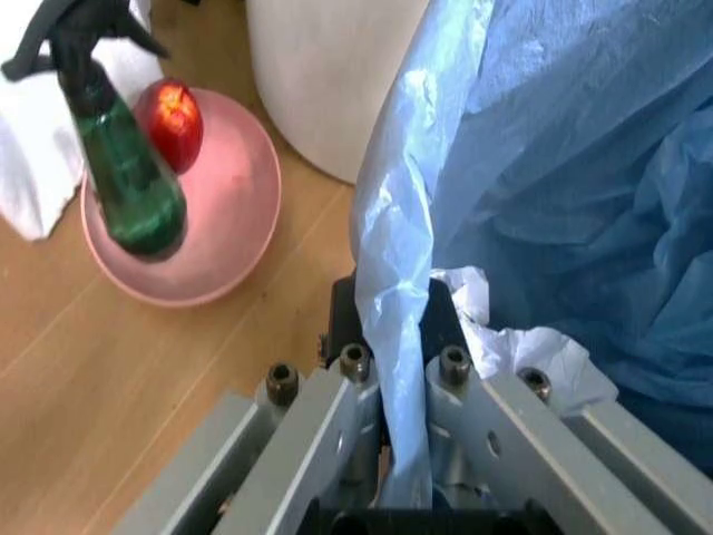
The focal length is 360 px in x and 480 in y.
A string stretched from the surface at [294, 472] to the green spray bottle at [126, 185] would measure 0.338 m.
The distance separating the surface at [245, 508] and the pink dish at [213, 239] is roughly 0.397 m.
Between the surface at [243, 409] and the pink dish at [213, 239], the greater distance from the camera belongs to the pink dish at [213, 239].
Out of the green spray bottle at [126, 185] and the surface at [245, 508], the one further from the camera is the green spray bottle at [126, 185].
The segment joining the surface at [507, 399] and the surface at [496, 287] has a length of 0.210 m.
The distance from the camera to the surface at [496, 287] is 0.271 m.
The straight-line distance between the surface at [508, 447] and the surface at [110, 402] is 0.407 m.
The surface at [110, 402] sits 0.362 m from the camera.
